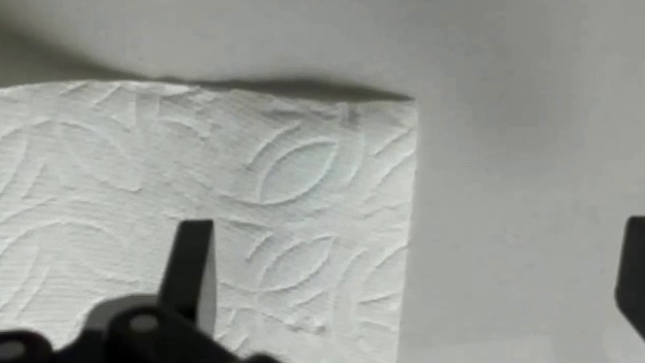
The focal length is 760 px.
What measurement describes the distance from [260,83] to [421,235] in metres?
0.056

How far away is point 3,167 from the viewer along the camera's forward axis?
0.173 m

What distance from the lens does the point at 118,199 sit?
18.9 cm

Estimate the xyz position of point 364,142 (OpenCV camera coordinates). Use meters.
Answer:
(0.010, -0.009, 0.181)

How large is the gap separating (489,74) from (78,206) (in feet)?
0.340

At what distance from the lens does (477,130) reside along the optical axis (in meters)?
0.178

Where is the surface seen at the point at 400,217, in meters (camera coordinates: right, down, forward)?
(0.019, 0.009, 0.189)

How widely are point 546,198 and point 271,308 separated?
75mm

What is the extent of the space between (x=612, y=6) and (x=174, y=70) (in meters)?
0.098

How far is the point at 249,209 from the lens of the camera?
0.622 ft

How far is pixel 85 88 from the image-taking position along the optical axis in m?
0.179

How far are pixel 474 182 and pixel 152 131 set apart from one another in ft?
0.260

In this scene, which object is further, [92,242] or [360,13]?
[92,242]

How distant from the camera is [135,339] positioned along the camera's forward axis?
0.361ft

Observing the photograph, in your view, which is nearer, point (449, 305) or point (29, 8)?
point (29, 8)

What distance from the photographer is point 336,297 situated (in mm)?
200

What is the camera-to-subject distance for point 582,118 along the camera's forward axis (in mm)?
173

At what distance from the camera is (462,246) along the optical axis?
0.633ft

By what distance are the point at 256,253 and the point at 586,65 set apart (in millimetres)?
90

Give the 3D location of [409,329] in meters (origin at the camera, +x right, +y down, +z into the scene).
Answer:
(0.023, 0.040, 0.207)
